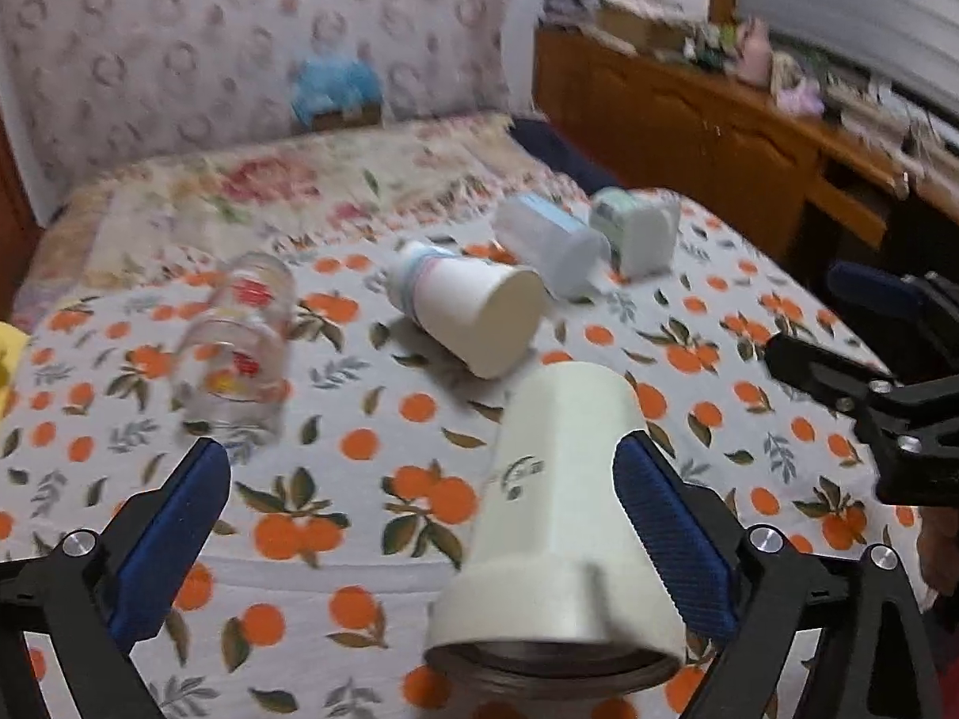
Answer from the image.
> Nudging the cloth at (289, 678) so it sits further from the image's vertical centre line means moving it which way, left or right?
Left
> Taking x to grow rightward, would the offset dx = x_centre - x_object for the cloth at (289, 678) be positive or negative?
Positive
